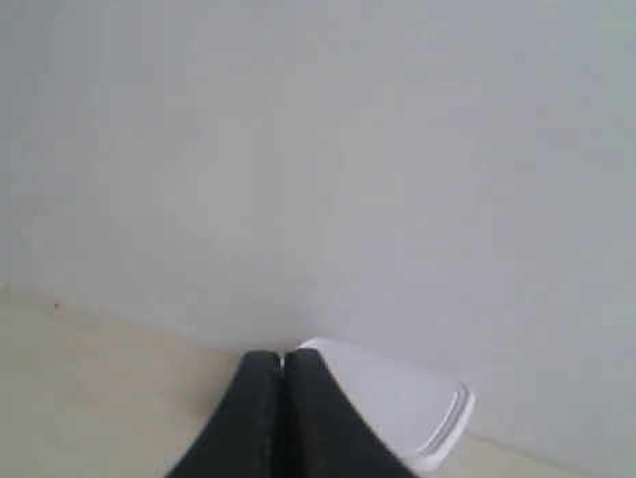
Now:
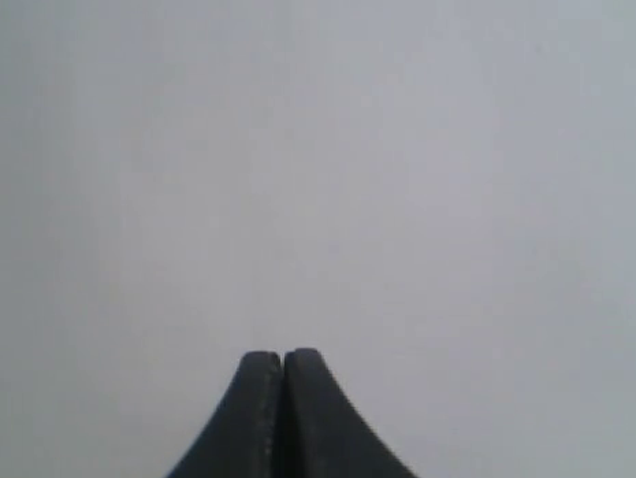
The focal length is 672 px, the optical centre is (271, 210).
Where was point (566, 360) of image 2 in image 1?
[634, 236]
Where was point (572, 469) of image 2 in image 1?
[607, 351]
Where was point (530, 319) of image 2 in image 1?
[600, 184]
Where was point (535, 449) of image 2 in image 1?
[568, 326]
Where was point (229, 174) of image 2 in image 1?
out of view
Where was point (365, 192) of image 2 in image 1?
out of view
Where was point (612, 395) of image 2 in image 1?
out of view
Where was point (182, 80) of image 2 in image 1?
out of view
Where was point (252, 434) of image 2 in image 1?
on the gripper
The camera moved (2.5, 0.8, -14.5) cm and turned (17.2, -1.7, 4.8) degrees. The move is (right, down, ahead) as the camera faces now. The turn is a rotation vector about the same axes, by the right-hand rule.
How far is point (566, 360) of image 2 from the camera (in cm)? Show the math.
Same point in image 1: (634, 236)
Lens distortion: small
Corrected for the turn = (634, 236) rotated by (-17.2, 1.7, -4.8) degrees = (690, 414)
Parallax in x = 690 - 566 = 124 px
Pixels from centre = 690 - 271 = 419 px
Depth = (focal length * move right - pixels from centre * move ahead) / parallax = (672 * 2.5 - 419 * (-14.5)) / 124 = (1680 - (-6075.5)) / 124 = 7755.5 / 124 = 62.5 cm
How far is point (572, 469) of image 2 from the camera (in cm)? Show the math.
Same point in image 1: (607, 351)
Lens distortion: small
Corrected for the turn = (607, 351) rotated by (-17.2, 1.7, -4.8) degrees = (694, 552)
Parallax in x = 694 - 572 = 122 px
Pixels from centre = 694 - 271 = 423 px
Depth = (focal length * move right - pixels from centre * move ahead) / parallax = (672 * 2.5 - 423 * (-14.5)) / 122 = (1680 - (-6133.5)) / 122 = 7813.5 / 122 = 64.0 cm
